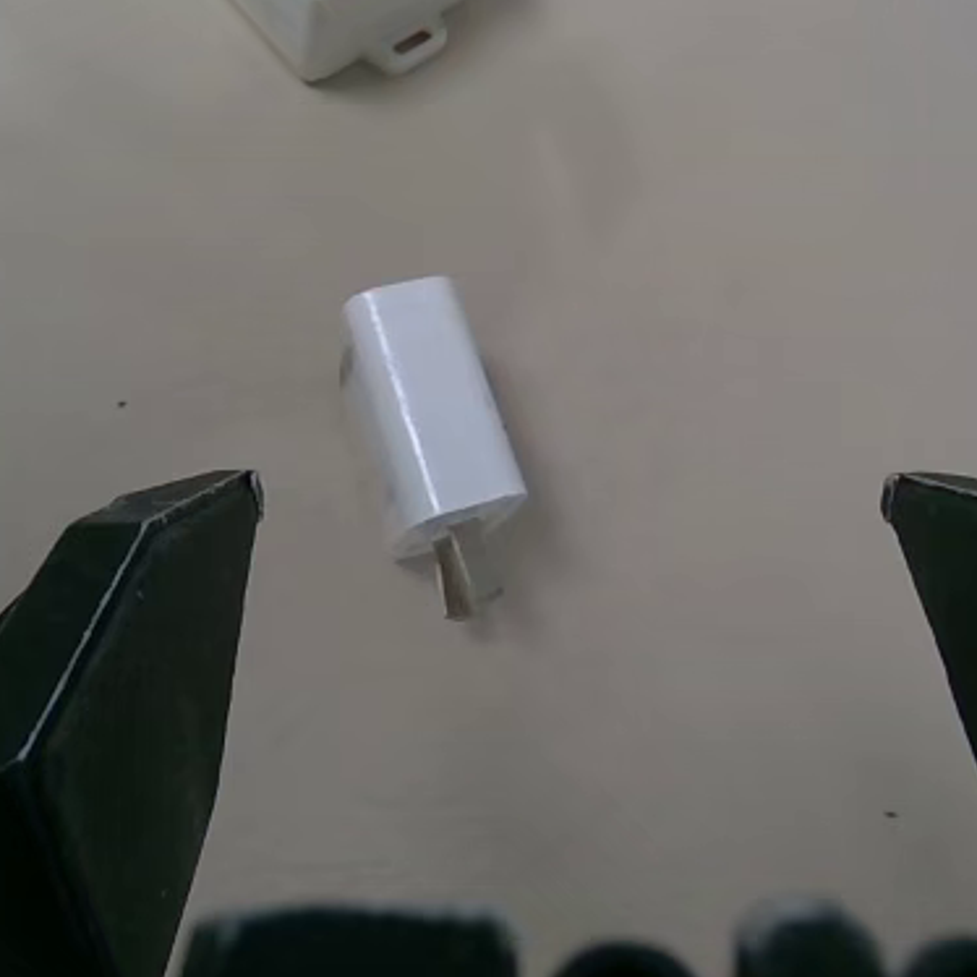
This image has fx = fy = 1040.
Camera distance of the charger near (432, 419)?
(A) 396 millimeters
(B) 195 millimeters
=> (B) 195 millimeters
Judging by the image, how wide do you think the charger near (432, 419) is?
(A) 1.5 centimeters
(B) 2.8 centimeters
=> (B) 2.8 centimeters
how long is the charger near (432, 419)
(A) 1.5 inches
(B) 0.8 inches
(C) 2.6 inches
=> (C) 2.6 inches
